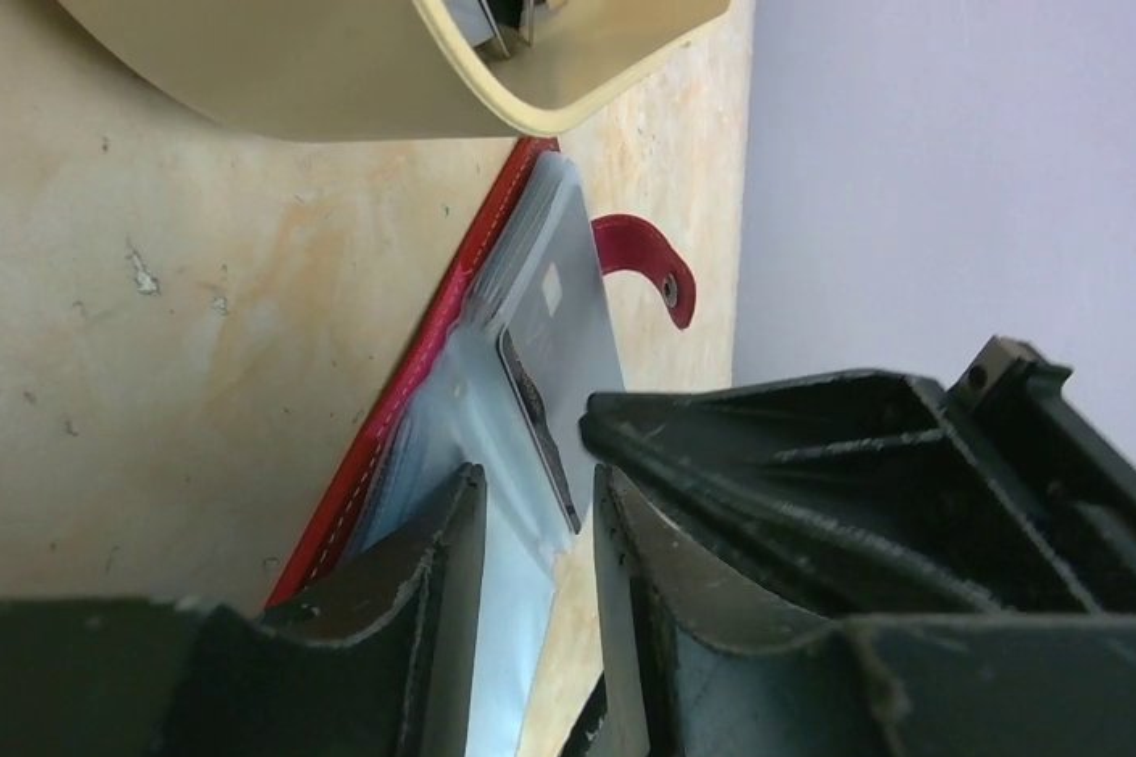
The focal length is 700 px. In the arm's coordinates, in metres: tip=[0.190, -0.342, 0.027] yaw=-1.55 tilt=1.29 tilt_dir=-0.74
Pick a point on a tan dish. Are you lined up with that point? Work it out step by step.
Tan dish: pixel (316, 71)
Going straight down, the gripper lands at: (454, 469)
Gap right in the picture: about -0.082 m
Gap up in the picture: about 0.056 m
Picture right, in the arm's axes = (cos(yaw), sin(yaw)) = (cos(-1.55), sin(-1.55)) = (0.021, -1.000)
Picture up, in the arm's axes = (-sin(yaw), cos(yaw)) = (1.000, 0.021)
Move = gap right * picture right + gap up * picture up = -0.082 * (0.021, -1.000) + 0.056 * (1.000, 0.021) = (0.054, 0.083) m
New position = tip + move = (0.190, -0.342) + (0.054, 0.083) = (0.244, -0.259) m
Distance to move = sqrt(0.054^2 + 0.083^2) = 0.099 m
Lined up (within 0.02 m)? 0.099 >= 0.02, so no
